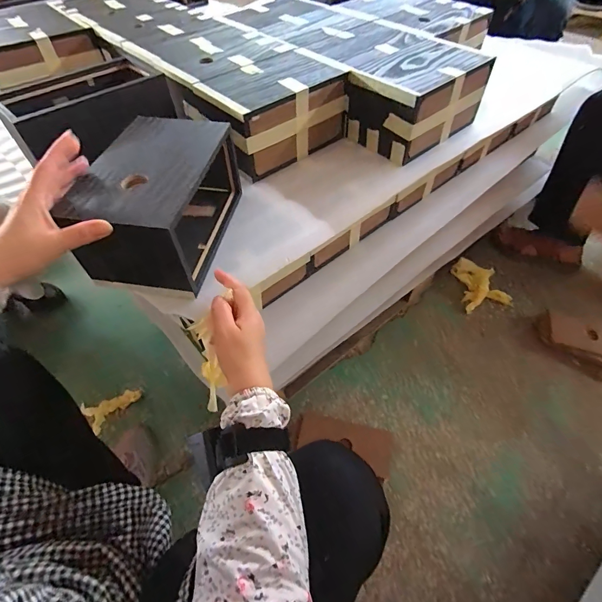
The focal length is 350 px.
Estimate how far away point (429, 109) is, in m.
0.572
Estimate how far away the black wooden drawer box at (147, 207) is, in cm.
45.1
